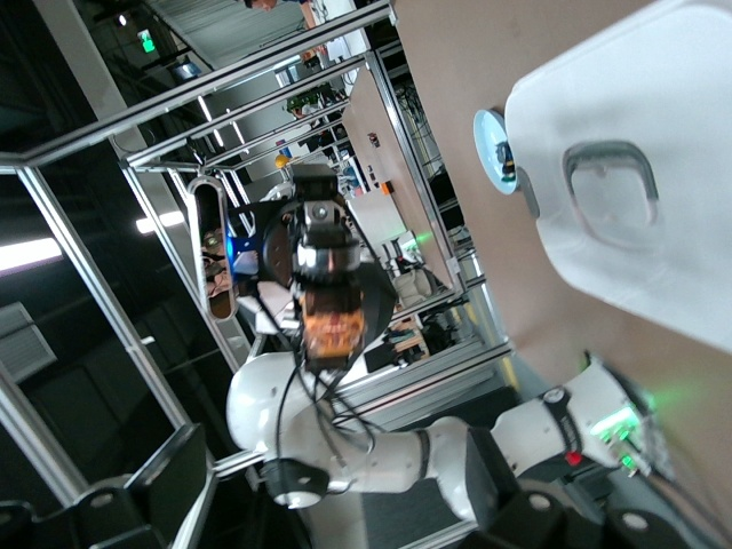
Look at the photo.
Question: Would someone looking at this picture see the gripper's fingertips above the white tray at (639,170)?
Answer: No.

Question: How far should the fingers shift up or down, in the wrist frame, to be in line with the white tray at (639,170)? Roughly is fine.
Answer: Move 12 cm up.

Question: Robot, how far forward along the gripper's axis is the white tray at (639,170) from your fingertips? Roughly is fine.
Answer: Close to 17 cm.

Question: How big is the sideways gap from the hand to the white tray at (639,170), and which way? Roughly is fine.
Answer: It comes to 21 cm right.

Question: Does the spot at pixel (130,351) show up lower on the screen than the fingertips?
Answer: No.

